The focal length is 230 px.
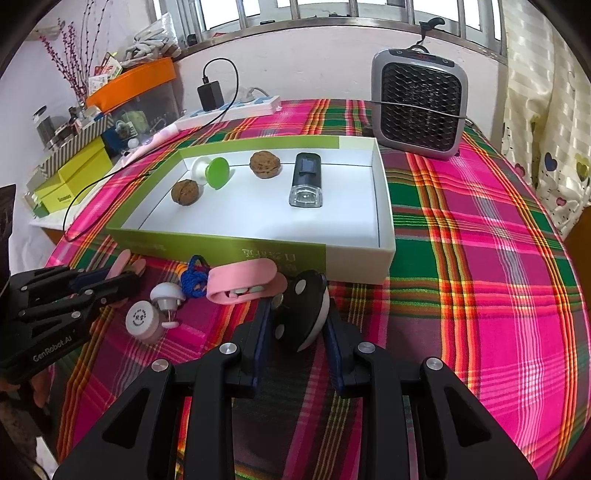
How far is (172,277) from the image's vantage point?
16.0 centimetres

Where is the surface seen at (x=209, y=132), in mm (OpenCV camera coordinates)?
(-163, -221, 375)

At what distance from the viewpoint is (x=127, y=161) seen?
0.353 metres

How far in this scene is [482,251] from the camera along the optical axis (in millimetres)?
138

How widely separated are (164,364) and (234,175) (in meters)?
0.215

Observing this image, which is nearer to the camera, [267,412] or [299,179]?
[267,412]

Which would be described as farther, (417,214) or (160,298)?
(417,214)

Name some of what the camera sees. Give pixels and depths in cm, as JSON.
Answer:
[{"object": "grey fan heater", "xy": [419, 107], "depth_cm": 18.4}, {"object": "pink case", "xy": [244, 281], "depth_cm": 12.5}, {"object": "plaid cloth", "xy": [480, 259], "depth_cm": 13.4}]

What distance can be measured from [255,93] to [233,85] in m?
0.137

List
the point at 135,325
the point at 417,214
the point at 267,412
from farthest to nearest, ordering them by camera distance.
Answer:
the point at 417,214
the point at 135,325
the point at 267,412

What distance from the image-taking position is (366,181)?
204 millimetres

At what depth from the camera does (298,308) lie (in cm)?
10.6

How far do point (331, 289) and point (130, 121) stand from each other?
642 millimetres

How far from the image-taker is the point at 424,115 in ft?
0.624

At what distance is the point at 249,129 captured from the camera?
1.098 feet

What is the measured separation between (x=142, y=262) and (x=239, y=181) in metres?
0.129

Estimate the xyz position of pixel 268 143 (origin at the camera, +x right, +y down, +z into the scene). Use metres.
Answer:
(-0.028, -0.111, 0.225)

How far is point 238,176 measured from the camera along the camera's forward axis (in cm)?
23.8
